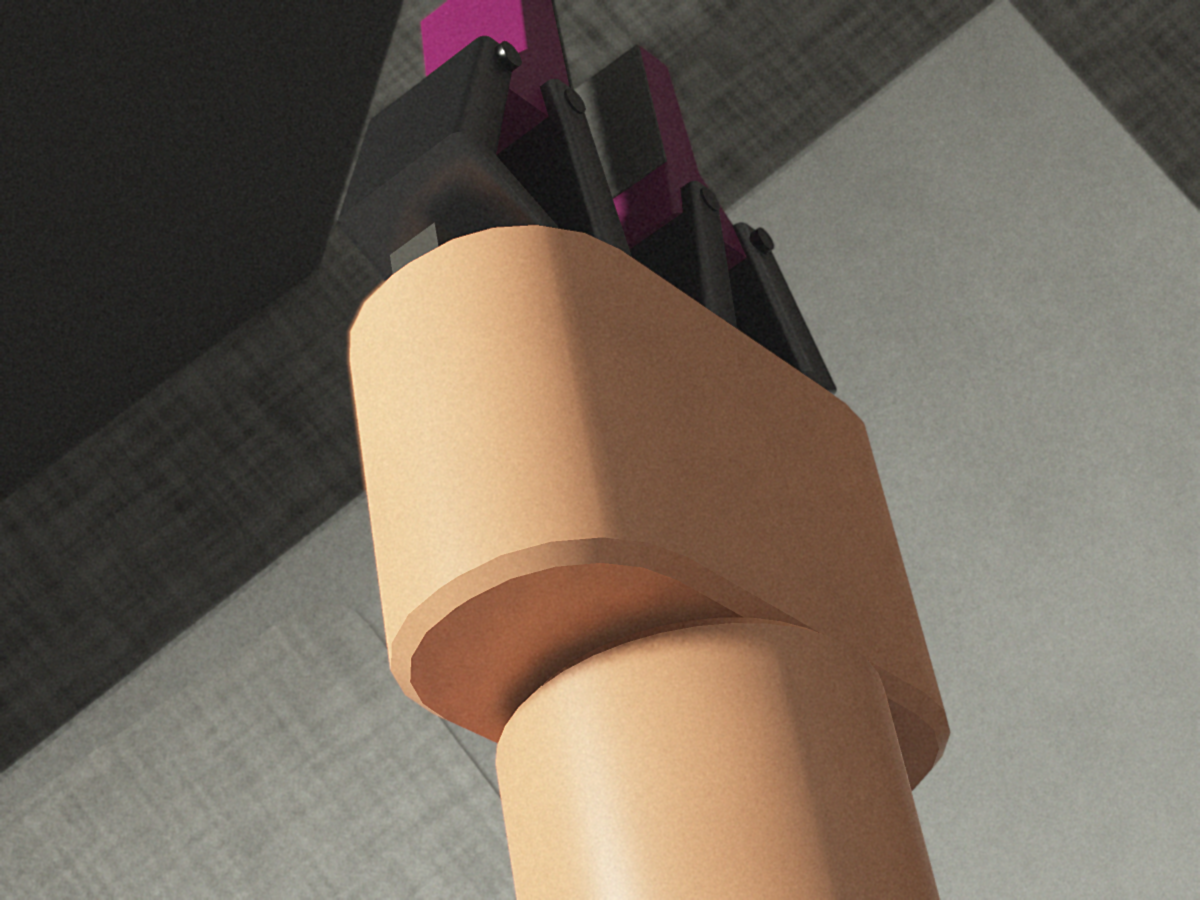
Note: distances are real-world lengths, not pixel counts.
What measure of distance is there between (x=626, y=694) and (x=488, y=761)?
0.406 meters

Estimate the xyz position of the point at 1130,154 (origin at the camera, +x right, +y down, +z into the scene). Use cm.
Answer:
(17.1, -9.5, 84.4)

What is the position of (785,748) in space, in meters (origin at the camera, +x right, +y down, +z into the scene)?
(0.023, 0.038, 0.329)

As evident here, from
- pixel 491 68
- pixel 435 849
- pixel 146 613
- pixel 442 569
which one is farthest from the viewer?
pixel 146 613

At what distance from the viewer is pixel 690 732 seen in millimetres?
330

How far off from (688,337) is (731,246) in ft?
0.214

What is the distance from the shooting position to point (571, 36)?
162.8 centimetres

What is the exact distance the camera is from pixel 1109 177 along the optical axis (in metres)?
0.840

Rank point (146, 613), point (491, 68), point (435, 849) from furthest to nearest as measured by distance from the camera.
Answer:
point (146, 613)
point (435, 849)
point (491, 68)

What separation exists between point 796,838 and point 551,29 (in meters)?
0.155

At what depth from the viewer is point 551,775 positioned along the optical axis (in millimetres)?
337

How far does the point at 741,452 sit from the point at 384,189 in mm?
65

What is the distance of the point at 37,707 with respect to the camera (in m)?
1.429

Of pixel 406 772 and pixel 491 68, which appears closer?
pixel 491 68

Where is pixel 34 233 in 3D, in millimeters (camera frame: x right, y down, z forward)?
(-243, -93, 1124)

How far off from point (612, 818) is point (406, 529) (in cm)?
4.7

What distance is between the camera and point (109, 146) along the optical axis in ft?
3.611

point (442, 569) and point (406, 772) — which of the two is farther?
point (406, 772)

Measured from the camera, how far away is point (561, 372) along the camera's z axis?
13.59 inches

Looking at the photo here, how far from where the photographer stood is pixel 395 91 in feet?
5.218

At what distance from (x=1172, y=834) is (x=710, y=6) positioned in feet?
3.187

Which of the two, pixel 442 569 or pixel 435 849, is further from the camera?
pixel 435 849

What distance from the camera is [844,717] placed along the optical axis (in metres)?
0.338
